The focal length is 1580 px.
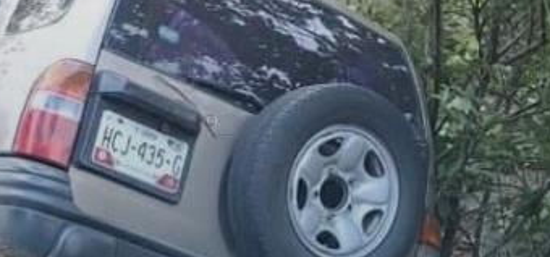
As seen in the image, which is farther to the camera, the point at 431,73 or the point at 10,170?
the point at 431,73

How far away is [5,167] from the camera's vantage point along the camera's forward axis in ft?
15.8

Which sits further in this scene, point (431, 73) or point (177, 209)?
point (431, 73)

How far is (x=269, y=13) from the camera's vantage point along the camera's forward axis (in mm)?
5527

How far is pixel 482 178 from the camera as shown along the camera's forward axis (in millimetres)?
6110

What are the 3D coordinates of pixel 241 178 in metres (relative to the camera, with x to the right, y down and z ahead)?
(-0.10, 0.16, 4.91)

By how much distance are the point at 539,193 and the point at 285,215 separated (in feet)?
5.02

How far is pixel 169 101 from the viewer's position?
4.95 m

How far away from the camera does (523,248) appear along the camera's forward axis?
6406 millimetres

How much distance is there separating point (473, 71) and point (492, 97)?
168 mm

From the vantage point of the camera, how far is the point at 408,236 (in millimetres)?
5270

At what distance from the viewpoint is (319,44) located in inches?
221

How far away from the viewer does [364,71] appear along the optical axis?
225 inches

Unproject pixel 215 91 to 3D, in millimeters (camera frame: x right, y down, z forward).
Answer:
(-192, -121, 5127)

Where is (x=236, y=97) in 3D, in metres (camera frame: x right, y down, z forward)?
(-0.12, -0.10, 5.17)

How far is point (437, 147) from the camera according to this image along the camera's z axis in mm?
6119

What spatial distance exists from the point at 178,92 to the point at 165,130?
13 cm

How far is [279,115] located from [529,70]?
58.8 inches

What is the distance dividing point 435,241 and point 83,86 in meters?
1.51

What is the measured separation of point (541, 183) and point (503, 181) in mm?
170

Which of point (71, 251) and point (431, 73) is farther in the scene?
point (431, 73)
